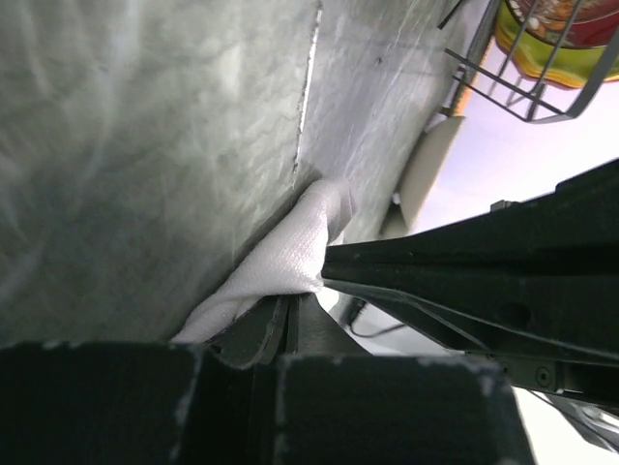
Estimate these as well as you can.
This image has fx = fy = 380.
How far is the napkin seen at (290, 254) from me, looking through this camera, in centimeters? 12.2 cm
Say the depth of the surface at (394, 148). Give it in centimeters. 30.7 cm
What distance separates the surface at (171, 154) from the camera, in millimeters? 71 mm
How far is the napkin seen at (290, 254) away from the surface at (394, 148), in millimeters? 214 mm
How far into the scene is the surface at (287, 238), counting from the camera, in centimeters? 12.5 cm
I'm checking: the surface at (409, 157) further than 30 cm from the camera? yes
